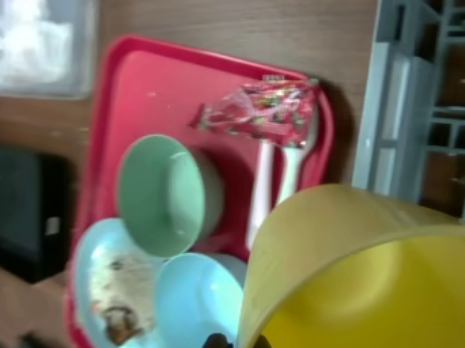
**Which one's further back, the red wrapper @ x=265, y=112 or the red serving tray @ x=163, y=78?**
The red serving tray.

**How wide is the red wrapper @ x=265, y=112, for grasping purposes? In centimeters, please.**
4.7cm.

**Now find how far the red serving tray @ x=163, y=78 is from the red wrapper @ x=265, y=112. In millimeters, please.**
142mm.

